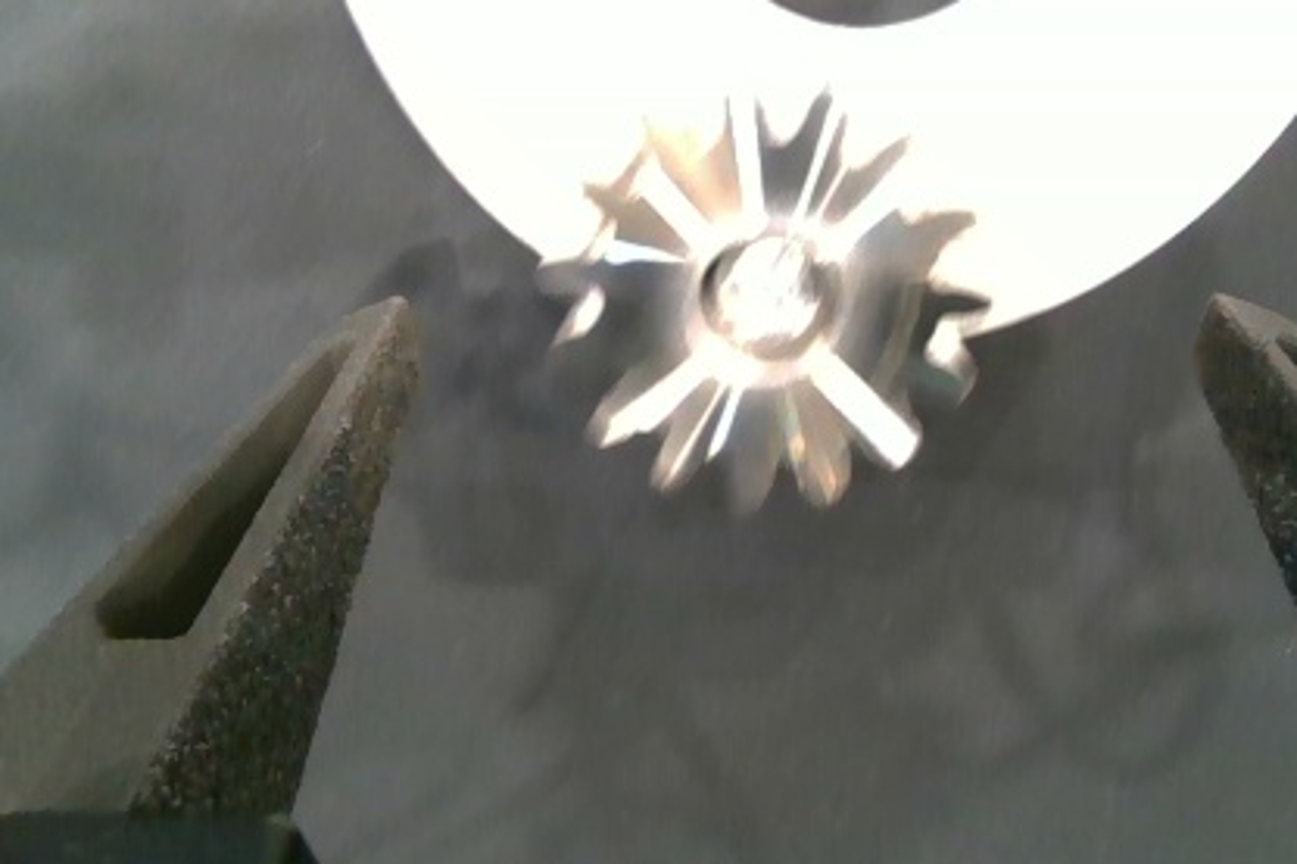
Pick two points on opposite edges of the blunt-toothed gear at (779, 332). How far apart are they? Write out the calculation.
Actual size ~ 4.2 cm
Edge pixels: (722, 129), (827, 504)
Apparent size = sqrt((827 - 722)**2 + (504 - 129)**2) = 389 px
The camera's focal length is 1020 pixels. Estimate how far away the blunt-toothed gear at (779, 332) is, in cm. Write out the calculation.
Depth = focal length * actual size / apparent size = 1020 * 4.2 / 389 = 11.0 cm
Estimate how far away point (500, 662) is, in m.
0.18
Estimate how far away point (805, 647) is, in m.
0.18
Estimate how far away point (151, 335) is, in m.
0.16
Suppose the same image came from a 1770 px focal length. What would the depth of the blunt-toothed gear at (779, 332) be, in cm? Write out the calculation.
Depth = focal length * actual size / apparent size = 1770 * 4.2 / 389 = 19.1 cm
